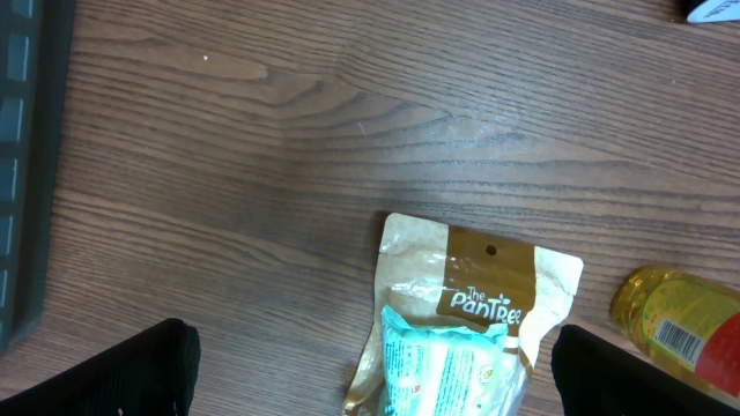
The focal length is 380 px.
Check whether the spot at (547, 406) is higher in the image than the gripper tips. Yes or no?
No.
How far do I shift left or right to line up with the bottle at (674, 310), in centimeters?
Right 19.0 cm.
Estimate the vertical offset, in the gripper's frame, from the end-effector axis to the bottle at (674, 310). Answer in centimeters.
Down 8.7 cm.
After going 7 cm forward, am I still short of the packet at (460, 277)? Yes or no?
Yes.
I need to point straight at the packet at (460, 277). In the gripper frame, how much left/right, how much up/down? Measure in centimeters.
Right 5.9 cm and down 7.5 cm.
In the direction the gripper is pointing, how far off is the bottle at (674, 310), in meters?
0.110 m.
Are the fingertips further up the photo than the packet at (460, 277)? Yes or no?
No.
